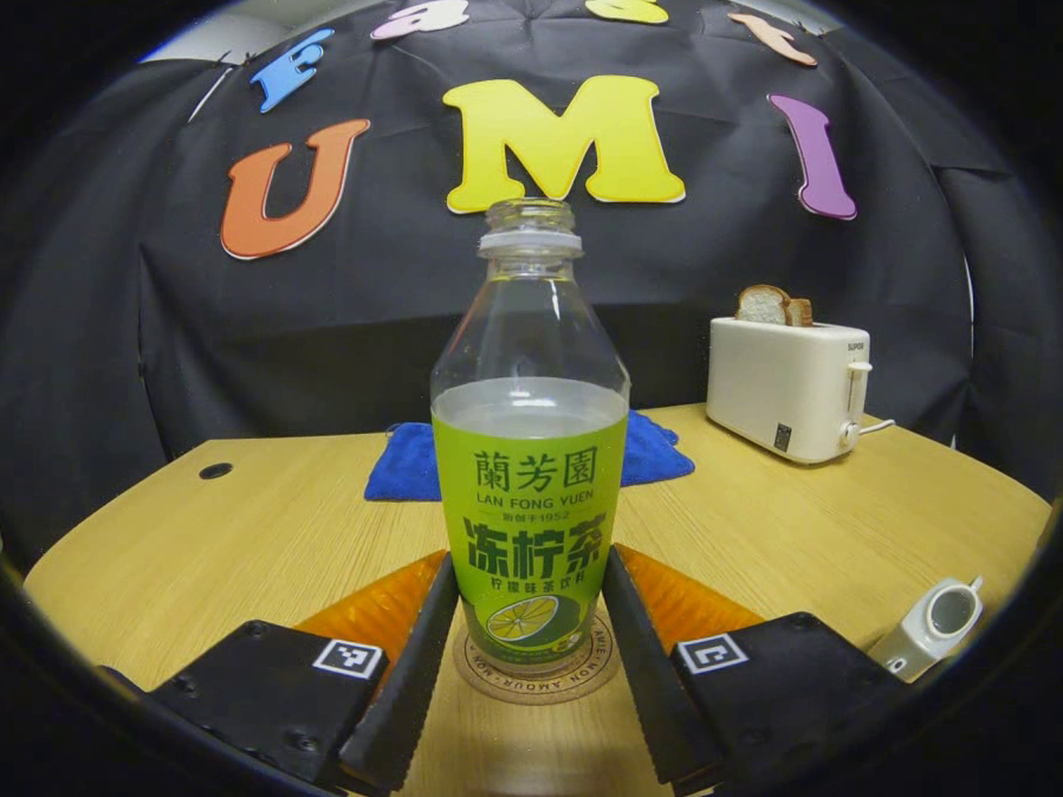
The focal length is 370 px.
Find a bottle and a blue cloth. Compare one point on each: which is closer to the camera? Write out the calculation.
Bottle: at (527, 378), depth: about 9.1 cm
Blue cloth: at (401, 479), depth: about 34.5 cm
Comparison: 9.1 < 34.5
Answer: bottle
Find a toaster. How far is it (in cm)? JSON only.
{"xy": [790, 370], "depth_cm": 29.9}
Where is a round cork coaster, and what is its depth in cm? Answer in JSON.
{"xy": [585, 668], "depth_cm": 12.5}
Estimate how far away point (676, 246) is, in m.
0.452
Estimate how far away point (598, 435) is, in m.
0.093
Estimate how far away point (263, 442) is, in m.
0.468
